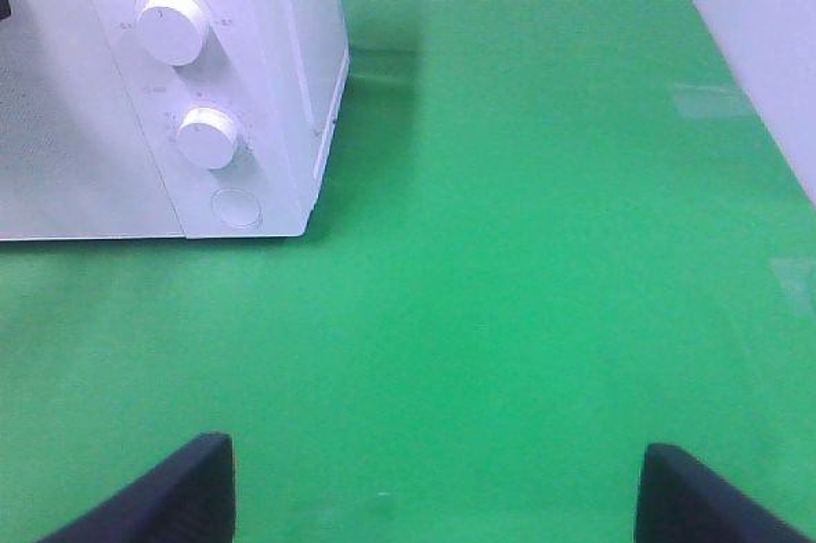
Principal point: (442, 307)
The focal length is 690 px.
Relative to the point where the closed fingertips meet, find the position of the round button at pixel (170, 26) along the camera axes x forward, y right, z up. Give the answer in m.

(0.271, -0.153, 0.188)

